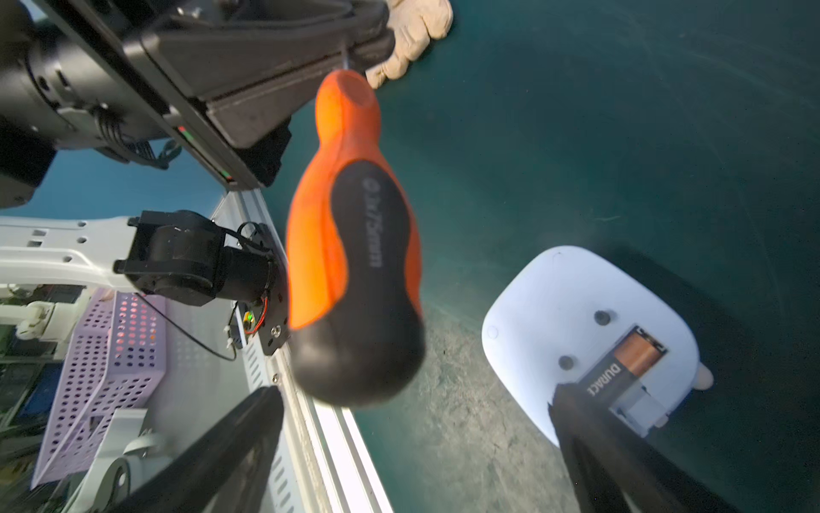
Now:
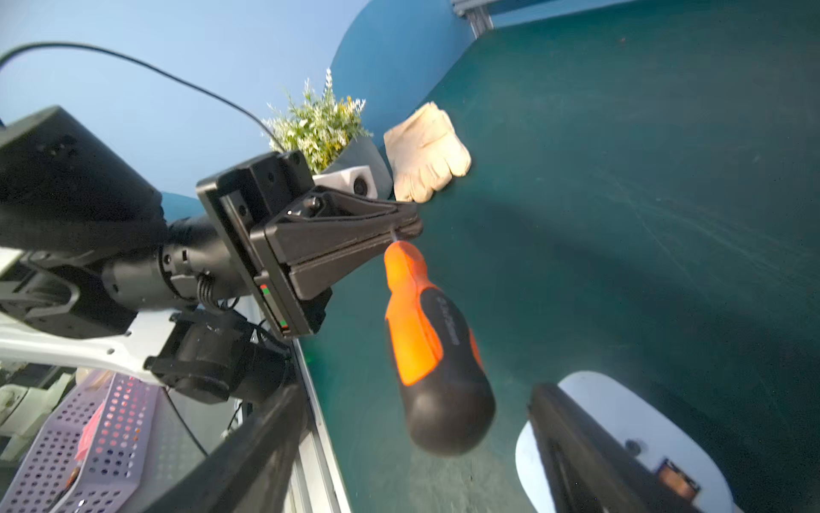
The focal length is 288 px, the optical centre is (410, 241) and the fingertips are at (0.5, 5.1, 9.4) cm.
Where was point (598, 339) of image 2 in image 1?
[584, 211]
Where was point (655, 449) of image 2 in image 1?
[627, 317]
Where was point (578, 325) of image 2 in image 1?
[562, 198]
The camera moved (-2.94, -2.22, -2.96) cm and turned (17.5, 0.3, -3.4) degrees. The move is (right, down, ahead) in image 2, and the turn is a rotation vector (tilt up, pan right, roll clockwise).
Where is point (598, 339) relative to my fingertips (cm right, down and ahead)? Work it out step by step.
Match in image 1: (584, 211)
Lens distortion: small, but non-square pixels can throw off triangulation
Depth ~ 23.4 cm
Right of the camera ~ 15.4 cm
Down from the camera ~ 7.4 cm
From the fingertips = (right, down, depth) - fingertips = (15.4, 7.4, 23.4) - (0.5, 5.1, 9.4) = (14.9, 2.3, 14.0) cm
If I closed now, would that point be between the fingertips? no
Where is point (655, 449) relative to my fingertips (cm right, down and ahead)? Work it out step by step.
Match in image 1: (627, 317)
Lens distortion: small, but non-square pixels can throw off triangulation
Depth ~ 16.1 cm
Right of the camera ~ 13.7 cm
Down from the camera ~ 10.9 cm
From the fingertips = (right, down, depth) - fingertips = (13.7, 10.9, 16.1) - (0.5, 5.1, 9.4) = (13.2, 5.8, 6.7) cm
If I closed now, would that point be between the fingertips? no
